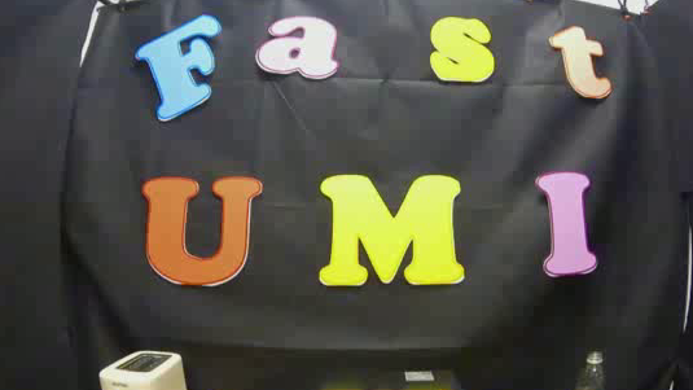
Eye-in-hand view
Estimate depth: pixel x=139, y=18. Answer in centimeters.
about 106.2 centimeters
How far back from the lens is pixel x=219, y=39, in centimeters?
about 104.0 centimeters
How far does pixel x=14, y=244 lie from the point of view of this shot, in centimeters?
about 72.1 centimeters
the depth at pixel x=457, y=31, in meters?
about 1.043 meters
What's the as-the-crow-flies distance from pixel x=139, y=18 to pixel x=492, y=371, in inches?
about 58.3 inches
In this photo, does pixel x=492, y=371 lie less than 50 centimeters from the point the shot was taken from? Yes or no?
no
